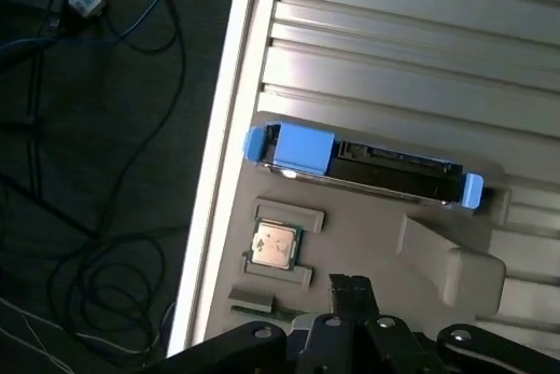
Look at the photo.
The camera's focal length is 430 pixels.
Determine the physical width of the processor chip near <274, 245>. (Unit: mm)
35
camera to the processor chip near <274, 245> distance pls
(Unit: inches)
13.3
